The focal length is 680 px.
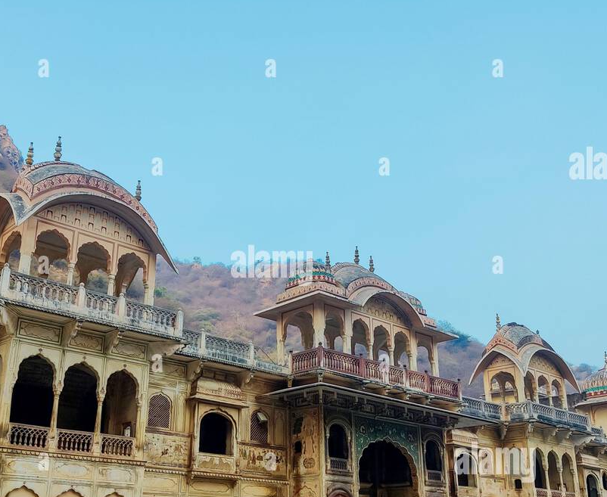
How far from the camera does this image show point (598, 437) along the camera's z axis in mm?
28968

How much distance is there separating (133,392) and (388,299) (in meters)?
9.61

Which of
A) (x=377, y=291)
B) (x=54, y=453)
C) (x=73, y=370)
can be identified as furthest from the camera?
(x=377, y=291)

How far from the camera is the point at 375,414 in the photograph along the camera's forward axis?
2028cm

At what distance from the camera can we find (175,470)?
1681cm

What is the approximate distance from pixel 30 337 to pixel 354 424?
9.63m

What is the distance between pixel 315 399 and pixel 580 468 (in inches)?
615

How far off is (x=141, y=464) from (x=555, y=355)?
1923cm

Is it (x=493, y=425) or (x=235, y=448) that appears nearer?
(x=235, y=448)

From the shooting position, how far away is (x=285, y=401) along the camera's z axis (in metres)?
19.6

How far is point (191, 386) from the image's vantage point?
17907mm

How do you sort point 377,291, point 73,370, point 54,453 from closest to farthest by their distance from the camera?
1. point 54,453
2. point 73,370
3. point 377,291

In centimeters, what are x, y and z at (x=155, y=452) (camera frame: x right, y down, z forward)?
(-374, 517, 1667)

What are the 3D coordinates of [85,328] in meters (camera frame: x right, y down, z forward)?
(-5.06, 1.86, 15.40)

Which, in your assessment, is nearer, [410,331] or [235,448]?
[235,448]

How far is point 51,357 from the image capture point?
14800 mm

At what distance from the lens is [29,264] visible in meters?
15.2

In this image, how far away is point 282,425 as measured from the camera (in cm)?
1967

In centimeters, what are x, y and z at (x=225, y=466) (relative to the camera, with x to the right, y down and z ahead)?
(-209, 587, 1780)

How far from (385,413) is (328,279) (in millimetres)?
4457

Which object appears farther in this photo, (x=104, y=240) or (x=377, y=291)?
(x=377, y=291)

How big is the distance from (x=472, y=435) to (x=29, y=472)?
16671 mm

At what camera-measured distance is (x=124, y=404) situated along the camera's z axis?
54.8 feet
